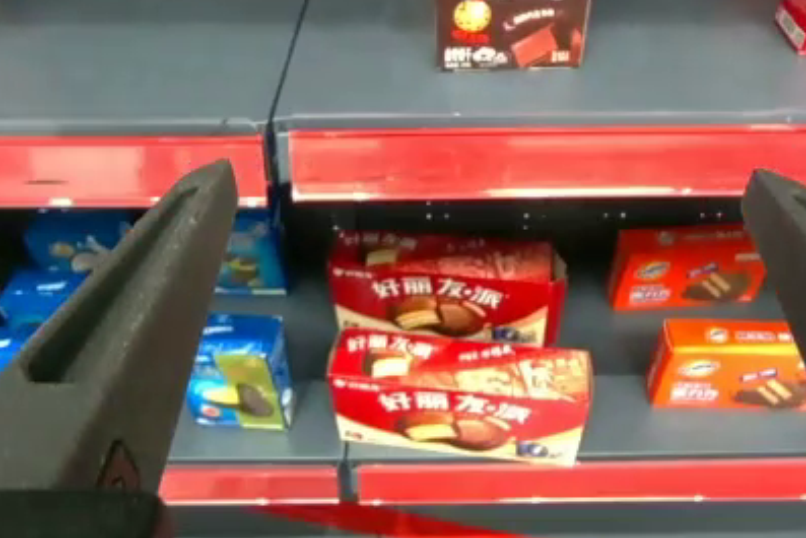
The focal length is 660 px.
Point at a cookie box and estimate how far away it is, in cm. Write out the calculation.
Pixel: (435, 394)
Edges: (329, 384), (588, 410)
Size in the image = √((588 - 329)² + (410 - 384)²) = 260 px
Physical size ≈ 23.9 cm
Depth = focal length · physical size / size in the image = 660 · 23.9 / 260 = 60.7 cm
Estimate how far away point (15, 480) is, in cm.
6.3
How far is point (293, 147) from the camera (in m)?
0.377
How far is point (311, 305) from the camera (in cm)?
79.5
